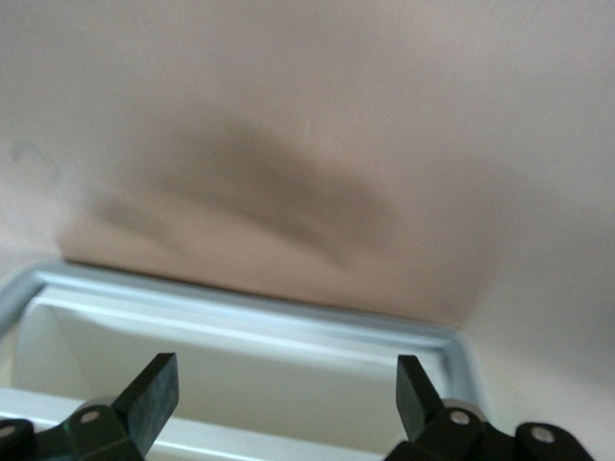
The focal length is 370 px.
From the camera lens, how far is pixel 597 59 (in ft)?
0.44

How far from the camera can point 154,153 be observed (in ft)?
0.61

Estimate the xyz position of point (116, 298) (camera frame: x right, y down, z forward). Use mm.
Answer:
(-120, 39, 229)

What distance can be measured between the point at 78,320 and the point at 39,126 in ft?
0.39

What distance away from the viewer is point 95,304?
22.5 cm

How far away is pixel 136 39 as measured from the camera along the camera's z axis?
5.99 inches

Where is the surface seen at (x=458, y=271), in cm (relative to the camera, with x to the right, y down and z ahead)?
(8.1, 2.0, 20.3)

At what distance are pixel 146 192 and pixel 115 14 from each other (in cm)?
8.5

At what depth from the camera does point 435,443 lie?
3.52 inches

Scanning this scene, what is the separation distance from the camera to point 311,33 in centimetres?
14.2

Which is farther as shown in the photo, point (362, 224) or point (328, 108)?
point (362, 224)

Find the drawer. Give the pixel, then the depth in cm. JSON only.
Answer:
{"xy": [250, 331], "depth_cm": 22.1}

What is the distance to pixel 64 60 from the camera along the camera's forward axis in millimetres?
162

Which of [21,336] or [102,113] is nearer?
[102,113]

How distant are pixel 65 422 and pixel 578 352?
265mm

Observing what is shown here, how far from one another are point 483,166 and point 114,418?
167 mm

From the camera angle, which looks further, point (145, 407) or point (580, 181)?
point (580, 181)

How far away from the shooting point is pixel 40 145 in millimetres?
192
